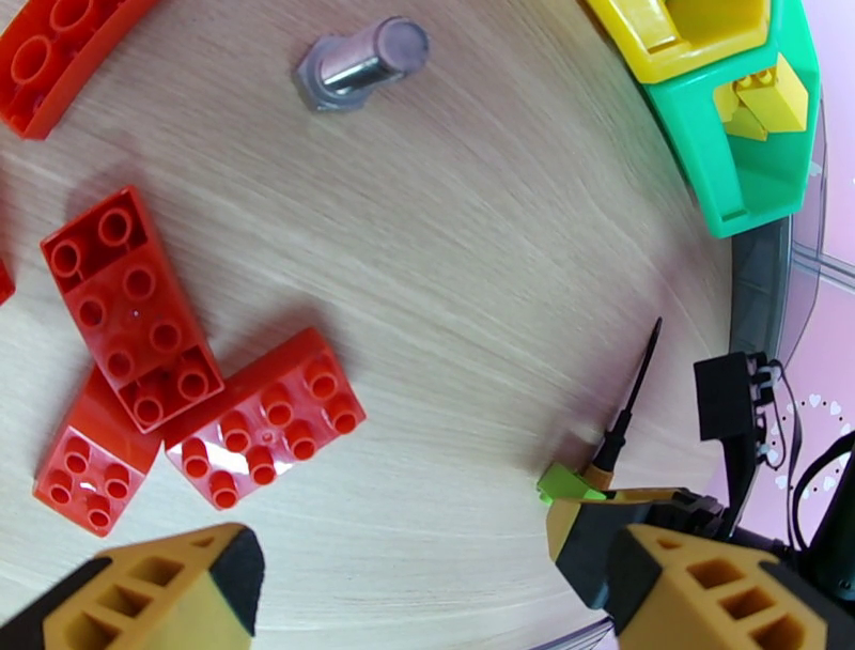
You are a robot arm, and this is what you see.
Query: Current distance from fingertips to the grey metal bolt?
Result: about 0.117 m
